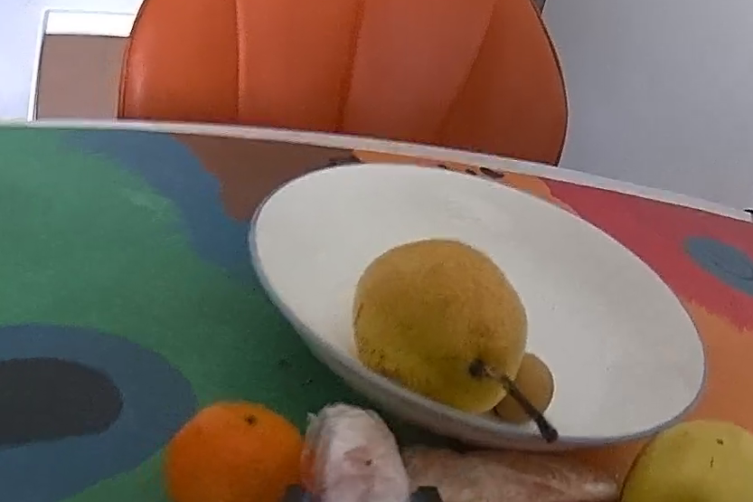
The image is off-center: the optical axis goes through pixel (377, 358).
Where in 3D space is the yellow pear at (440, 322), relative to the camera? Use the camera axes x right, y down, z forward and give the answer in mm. (23, -7, 205)
